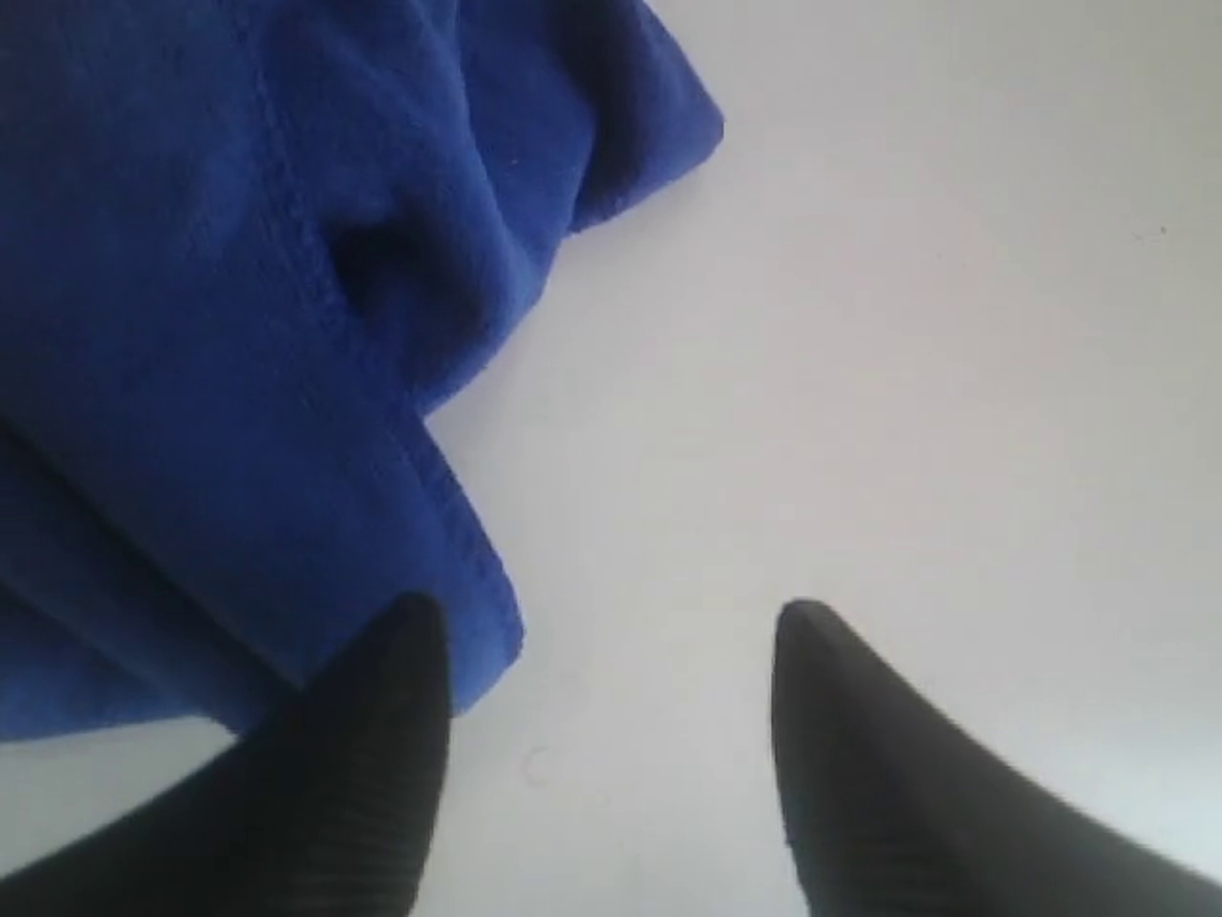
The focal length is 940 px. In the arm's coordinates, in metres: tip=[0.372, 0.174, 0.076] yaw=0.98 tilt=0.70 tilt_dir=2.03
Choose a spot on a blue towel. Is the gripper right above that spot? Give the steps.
Blue towel: at (287, 214)
Spot straight below the gripper: (457, 661)
Offset right in the picture ~ -0.042 m
Offset up in the picture ~ 0.060 m
Picture right, in the arm's axes = (cos(yaw), sin(yaw)) = (cos(0.98), sin(0.98)) = (0.557, 0.830)
Picture up, in the arm's axes = (-sin(yaw), cos(yaw)) = (-0.830, 0.557)
Move = offset right * picture right + offset up * picture up = -0.042 * (0.557, 0.830) + 0.060 * (-0.830, 0.557) = (-0.073, -0.001) m
Target = tip + move = (0.372, 0.174) + (-0.073, -0.001) = (0.299, 0.173) m
Length of the move = sqrt((-0.073)**2 + (-0.001)**2) = 0.073 m
Lined up (within 0.02 m)? 0.073 >= 0.02, so no
